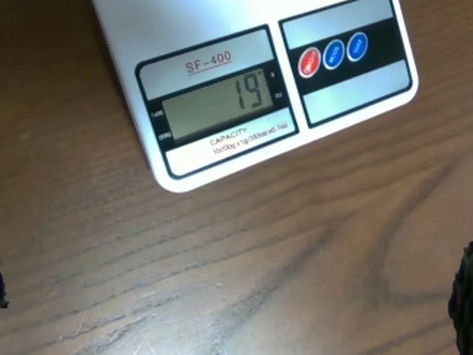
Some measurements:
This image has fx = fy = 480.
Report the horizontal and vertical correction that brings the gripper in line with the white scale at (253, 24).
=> Move 11 mm to the right and 10 mm up to align with the white scale.
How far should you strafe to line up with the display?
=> From here, 1 mm to the right.
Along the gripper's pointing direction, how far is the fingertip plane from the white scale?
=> Roughly 150 mm.
